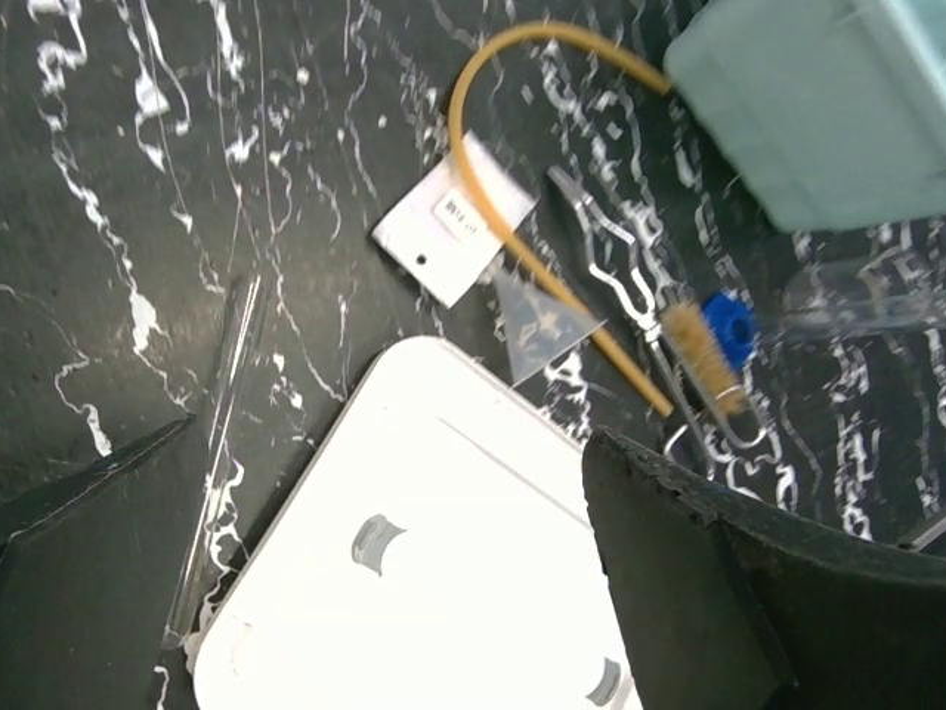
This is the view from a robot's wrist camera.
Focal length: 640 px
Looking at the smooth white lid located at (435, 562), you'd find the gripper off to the left in this shot.
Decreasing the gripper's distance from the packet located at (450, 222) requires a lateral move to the right.
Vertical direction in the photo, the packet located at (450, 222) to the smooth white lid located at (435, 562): down.
